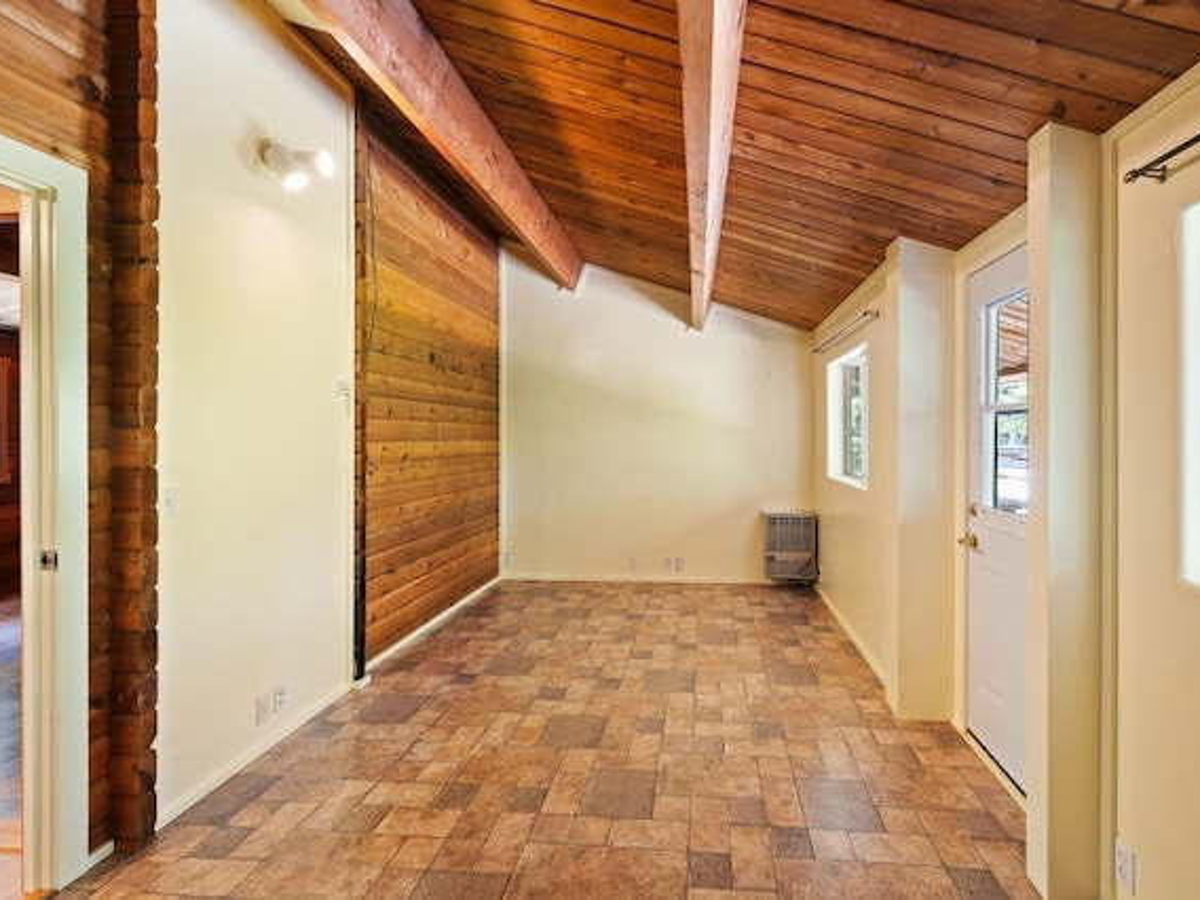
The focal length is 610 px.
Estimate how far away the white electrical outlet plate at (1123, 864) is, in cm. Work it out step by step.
Edge pixels: (1124, 842), (1126, 892)
Actual span ≈ 13.4 cm
Span in the image = sqrt((1126 - 1124)^2 + (892 - 842)^2) = 50 px
Distance from the camera = focal length * actual span / span in the image = 610 * 13.4 / 50 = 163.5 cm
